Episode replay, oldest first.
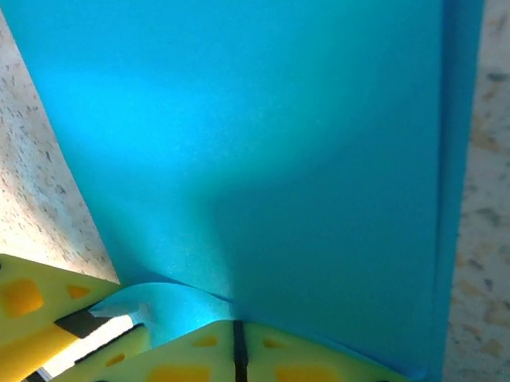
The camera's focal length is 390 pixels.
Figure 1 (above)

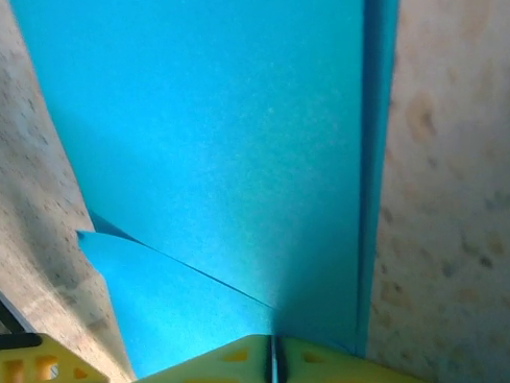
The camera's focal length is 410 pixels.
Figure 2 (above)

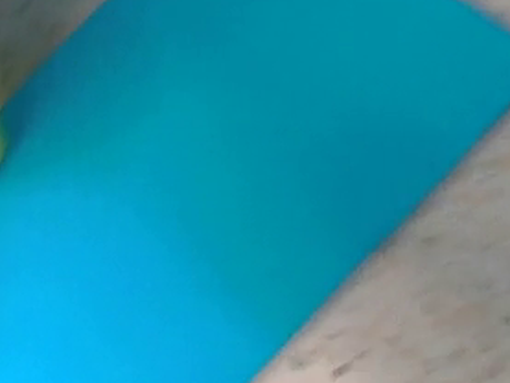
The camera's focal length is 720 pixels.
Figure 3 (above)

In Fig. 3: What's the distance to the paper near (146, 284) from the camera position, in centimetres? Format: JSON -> {"estimate_cm": 18.5}
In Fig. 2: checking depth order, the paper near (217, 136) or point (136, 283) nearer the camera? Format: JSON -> {"estimate": "paper near (217, 136)"}
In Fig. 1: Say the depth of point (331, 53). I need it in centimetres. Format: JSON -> {"estimate_cm": 4.9}
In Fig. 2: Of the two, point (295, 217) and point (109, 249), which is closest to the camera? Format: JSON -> {"estimate": "point (295, 217)"}
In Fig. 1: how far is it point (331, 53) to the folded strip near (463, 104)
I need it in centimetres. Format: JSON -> {"estimate_cm": 1.6}
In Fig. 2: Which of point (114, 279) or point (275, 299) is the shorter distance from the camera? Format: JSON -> {"estimate": "point (275, 299)"}
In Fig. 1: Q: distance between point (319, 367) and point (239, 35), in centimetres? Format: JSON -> {"estimate_cm": 5.7}
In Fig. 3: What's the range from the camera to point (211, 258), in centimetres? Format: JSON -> {"estimate_cm": 18.4}
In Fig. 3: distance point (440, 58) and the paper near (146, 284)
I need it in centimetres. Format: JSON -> {"estimate_cm": 9.2}
